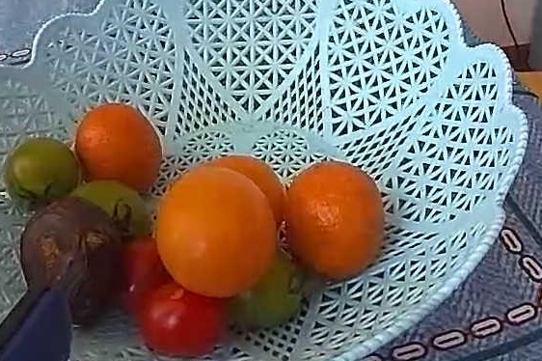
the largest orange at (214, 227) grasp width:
34 mm
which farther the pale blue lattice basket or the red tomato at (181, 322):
the pale blue lattice basket
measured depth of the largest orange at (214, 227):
159 mm
